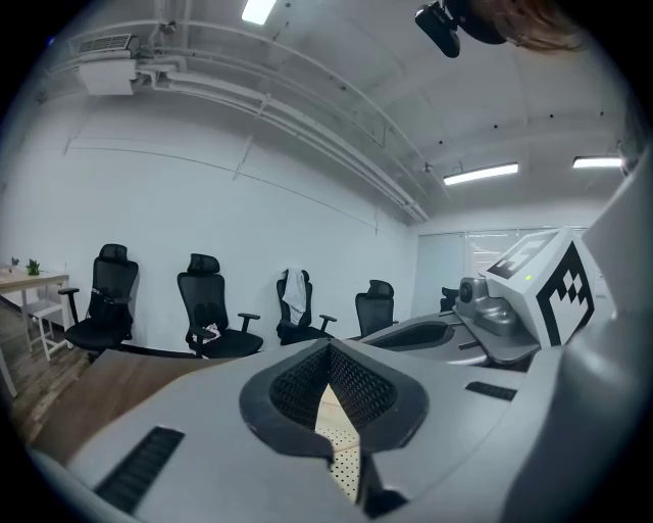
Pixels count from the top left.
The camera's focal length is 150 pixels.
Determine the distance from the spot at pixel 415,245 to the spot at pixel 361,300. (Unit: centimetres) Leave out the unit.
289.2
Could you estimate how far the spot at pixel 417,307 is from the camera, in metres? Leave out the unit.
3.104
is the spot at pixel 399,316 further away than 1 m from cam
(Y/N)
Y.
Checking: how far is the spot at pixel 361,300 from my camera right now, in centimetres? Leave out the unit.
124.0
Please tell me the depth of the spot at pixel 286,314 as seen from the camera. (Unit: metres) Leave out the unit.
1.629
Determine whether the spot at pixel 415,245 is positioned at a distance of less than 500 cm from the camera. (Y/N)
Y.
